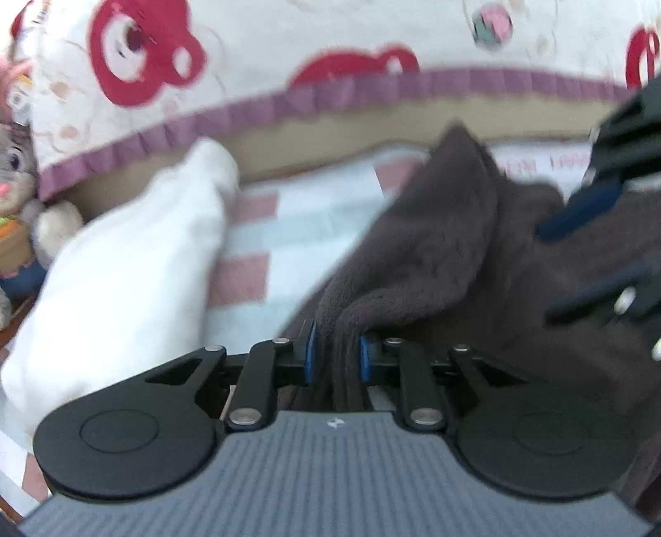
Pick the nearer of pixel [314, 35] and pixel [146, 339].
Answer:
pixel [146, 339]
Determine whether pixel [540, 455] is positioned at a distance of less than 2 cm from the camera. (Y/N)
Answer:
N
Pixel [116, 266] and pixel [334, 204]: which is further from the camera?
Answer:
pixel [334, 204]
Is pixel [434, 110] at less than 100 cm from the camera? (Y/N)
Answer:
Y
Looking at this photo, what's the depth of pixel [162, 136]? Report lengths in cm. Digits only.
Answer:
40.5
